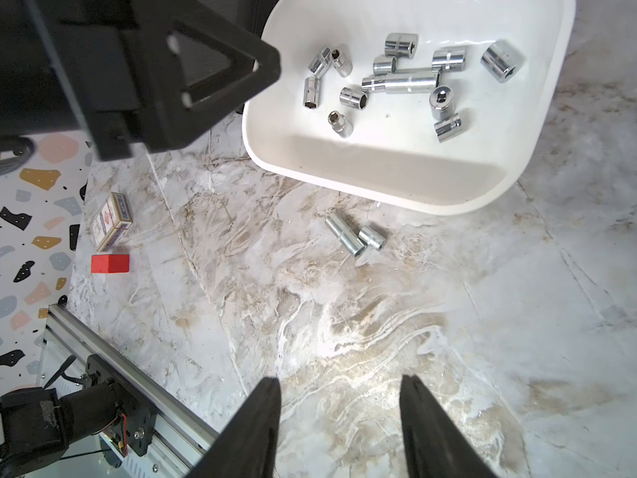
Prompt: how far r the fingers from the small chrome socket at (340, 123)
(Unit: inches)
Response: The fingertips are 9.0 in from the small chrome socket at (340, 123).

